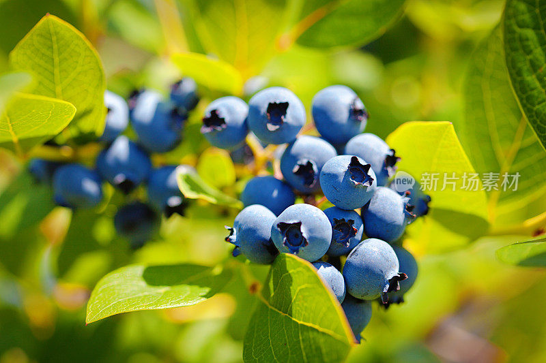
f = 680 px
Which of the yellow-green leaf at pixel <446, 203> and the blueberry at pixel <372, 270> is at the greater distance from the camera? The yellow-green leaf.
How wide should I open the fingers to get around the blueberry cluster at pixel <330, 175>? 0.047m.
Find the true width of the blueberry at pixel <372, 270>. 0.015m.
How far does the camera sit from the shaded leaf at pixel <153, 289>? 0.175m.
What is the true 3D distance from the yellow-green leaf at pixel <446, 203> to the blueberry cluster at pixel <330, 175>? 0.047m.
